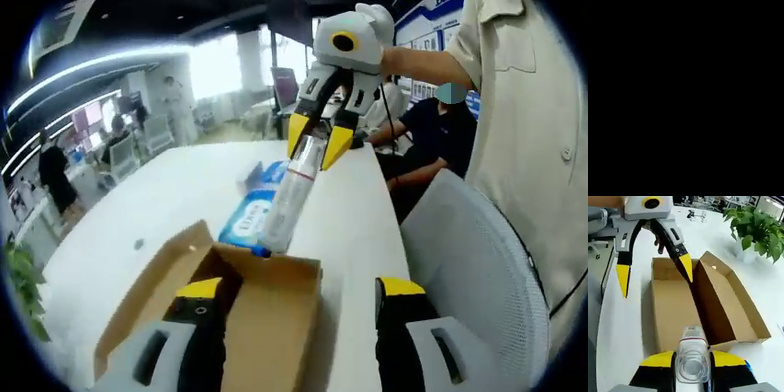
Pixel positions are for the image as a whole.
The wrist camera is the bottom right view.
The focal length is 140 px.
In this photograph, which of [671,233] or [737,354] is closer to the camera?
[671,233]

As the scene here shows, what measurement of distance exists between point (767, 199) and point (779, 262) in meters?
5.938

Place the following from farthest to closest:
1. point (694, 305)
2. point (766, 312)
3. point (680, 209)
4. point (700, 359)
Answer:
point (680, 209) > point (766, 312) > point (694, 305) > point (700, 359)

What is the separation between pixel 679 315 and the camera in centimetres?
38.6

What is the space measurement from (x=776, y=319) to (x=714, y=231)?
2.542 feet

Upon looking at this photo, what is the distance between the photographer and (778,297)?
1.761ft

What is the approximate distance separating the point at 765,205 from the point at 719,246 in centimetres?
617.6

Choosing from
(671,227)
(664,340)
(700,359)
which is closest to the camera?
(700,359)

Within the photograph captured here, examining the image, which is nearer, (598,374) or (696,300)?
(598,374)

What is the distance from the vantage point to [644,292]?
42.4cm

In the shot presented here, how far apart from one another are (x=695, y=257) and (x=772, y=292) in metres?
0.391

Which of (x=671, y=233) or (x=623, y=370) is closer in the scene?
(x=671, y=233)

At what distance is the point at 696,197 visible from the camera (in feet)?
16.510

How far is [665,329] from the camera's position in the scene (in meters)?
0.347

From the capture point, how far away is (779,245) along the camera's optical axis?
0.563 meters

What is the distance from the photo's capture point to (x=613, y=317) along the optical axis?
34.0cm

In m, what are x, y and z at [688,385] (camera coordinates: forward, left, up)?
(0.260, -0.004, -0.199)

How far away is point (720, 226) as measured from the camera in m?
1.091

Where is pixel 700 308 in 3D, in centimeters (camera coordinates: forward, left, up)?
(41.1, -4.2, -4.2)

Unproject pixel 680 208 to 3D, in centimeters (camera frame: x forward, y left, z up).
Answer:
(139.1, 6.7, 97.6)

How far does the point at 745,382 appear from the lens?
60 mm

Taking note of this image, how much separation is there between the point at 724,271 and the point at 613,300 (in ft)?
1.325

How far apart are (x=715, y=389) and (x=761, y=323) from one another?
375 mm
